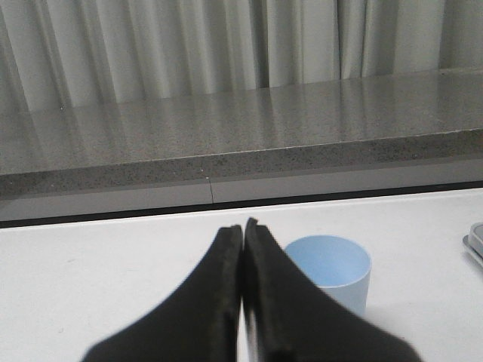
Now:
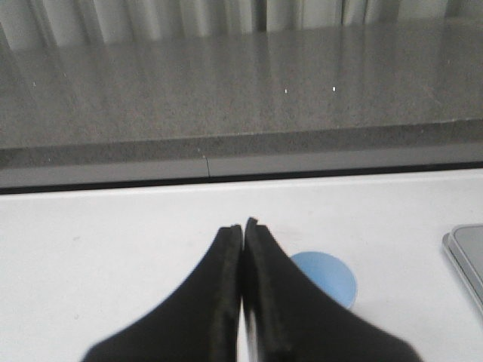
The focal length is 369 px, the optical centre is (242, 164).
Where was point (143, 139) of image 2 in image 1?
[146, 160]
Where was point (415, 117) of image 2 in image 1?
[418, 131]
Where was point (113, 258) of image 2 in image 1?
[108, 275]
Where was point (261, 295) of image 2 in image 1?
on the gripper
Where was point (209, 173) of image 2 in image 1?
[213, 200]
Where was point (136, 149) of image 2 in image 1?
[139, 172]
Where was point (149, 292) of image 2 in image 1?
[144, 305]
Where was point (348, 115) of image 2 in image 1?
[350, 134]
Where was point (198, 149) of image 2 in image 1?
[201, 170]
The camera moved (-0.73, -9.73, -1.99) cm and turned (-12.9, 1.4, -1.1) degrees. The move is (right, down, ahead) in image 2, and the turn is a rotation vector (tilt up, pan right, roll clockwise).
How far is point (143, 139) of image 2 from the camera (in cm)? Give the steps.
In image 1: (146, 160)
Lens distortion: small
With the camera's turn undone = (146, 160) rotated by (12.9, -1.4, 1.1) degrees = (134, 73)
Parallax in y = 73 − 139 = -66 px
Pixels from centre = 73 − 164 = -91 px
Depth = (focal length × move down − pixels from centre × move ahead) ÷ parallax = (369 × (-9.73) − (-91) × (-1.99)) ÷ (-66) = (-3590.37 − 181.09) ÷ (-66) = -3771.46 ÷ (-66) = 57.1 cm
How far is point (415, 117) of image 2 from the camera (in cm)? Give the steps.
In image 1: (418, 131)
Lens distortion: small
With the camera's turn undone = (418, 131) rotated by (12.9, -1.4, 1.1) degrees = (416, 48)
Parallax in y = 48 − 117 = -69 px
Pixels from centre = 48 − 164 = -116 px
Depth = (focal length × move down − pixels from centre × move ahead) ÷ parallax = (369 × (-9.73) − (-116) × (-1.99)) ÷ (-69) = (-3590.37 − 230.84) ÷ (-69) = -3821.21 ÷ (-69) = 55.4 cm
